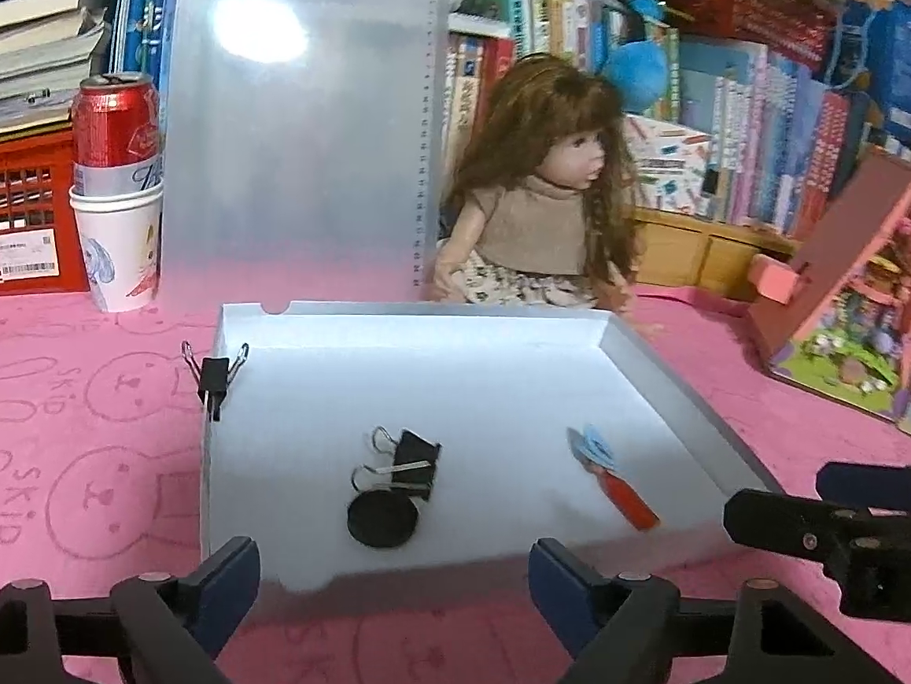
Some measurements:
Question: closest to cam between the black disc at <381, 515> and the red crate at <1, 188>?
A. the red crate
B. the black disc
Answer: B

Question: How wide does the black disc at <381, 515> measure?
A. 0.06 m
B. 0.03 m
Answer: B

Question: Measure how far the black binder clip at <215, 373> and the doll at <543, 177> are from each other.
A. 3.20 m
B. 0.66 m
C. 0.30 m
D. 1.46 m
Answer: C

